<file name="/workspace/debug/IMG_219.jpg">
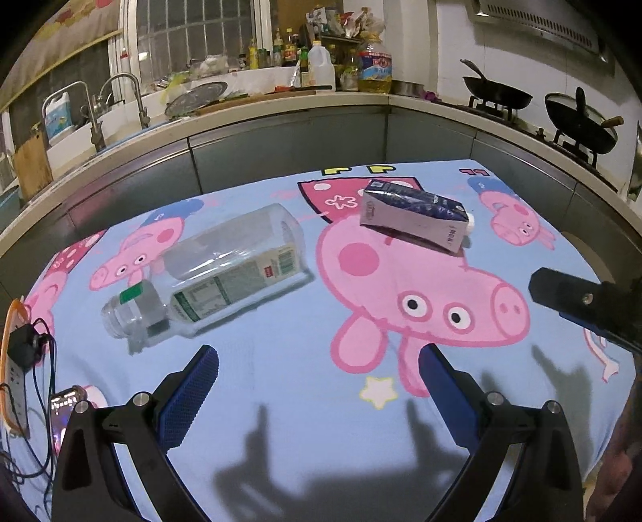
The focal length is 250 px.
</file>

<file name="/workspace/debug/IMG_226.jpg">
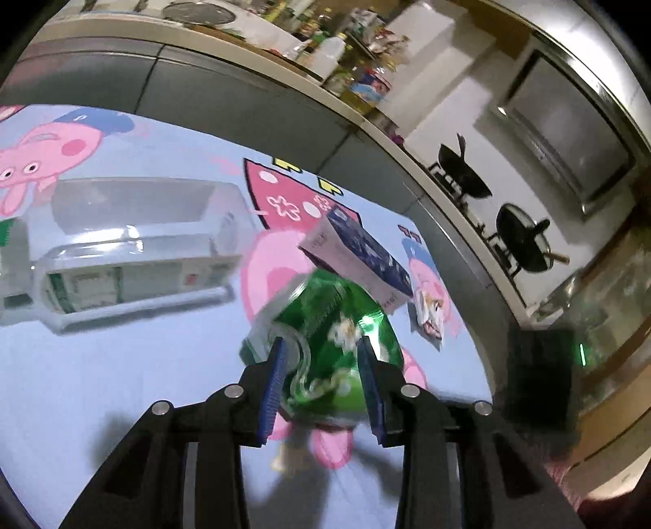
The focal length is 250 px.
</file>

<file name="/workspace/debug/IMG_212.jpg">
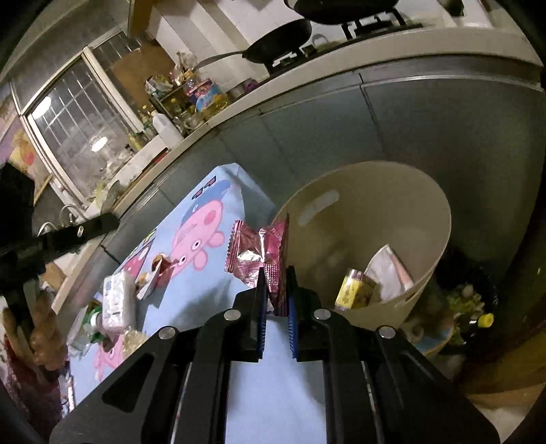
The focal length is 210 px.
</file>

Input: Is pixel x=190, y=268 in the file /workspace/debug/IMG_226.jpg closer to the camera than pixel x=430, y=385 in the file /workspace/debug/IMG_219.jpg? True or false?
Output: False
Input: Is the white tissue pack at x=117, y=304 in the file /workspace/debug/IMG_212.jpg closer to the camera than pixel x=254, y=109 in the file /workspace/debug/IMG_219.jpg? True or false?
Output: True
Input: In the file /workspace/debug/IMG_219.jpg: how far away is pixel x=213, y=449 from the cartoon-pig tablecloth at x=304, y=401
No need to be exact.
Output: 8 centimeters
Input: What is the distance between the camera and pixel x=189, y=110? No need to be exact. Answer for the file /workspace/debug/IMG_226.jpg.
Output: 43 centimeters
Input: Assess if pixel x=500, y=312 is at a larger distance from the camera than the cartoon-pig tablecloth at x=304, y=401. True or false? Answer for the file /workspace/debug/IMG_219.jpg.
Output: True
